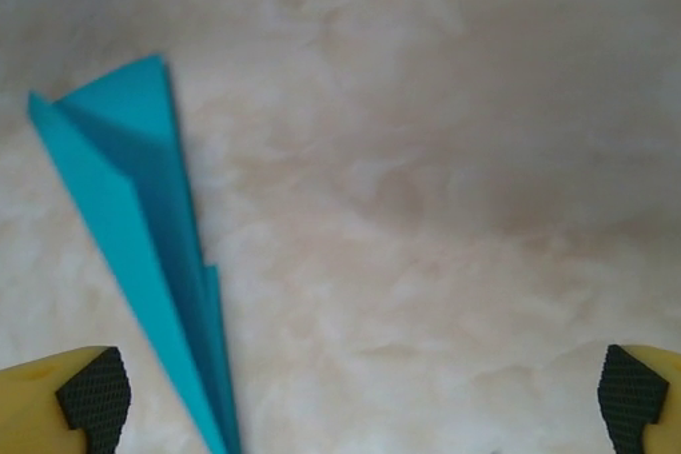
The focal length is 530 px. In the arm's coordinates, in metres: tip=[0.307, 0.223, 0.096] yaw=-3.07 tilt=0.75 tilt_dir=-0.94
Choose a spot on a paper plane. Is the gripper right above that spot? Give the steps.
Paper plane: at (134, 208)
Spot straight below the gripper: (482, 322)
Offset right in the picture ≈ -0.143 m
Offset up in the picture ≈ 0.042 m
Picture right, in the arm's axes = (cos(yaw), sin(yaw)) = (cos(-3.07), sin(-3.07)) = (-0.997, -0.072)
Picture up, in the arm's axes = (-sin(yaw), cos(yaw)) = (0.072, -0.997)
Move = offset right · picture right + offset up · picture up = -0.143 · (-0.997, -0.072) + 0.042 · (0.072, -0.997) = (0.146, -0.032) m
New position = tip + move = (0.307, 0.223) + (0.146, -0.032) = (0.453, 0.191) m
Distance to move = √(0.146² + (-0.032)²) = 0.149 m
Lined up (within 0.02 m)? 0.149 ≥ 0.02, so no
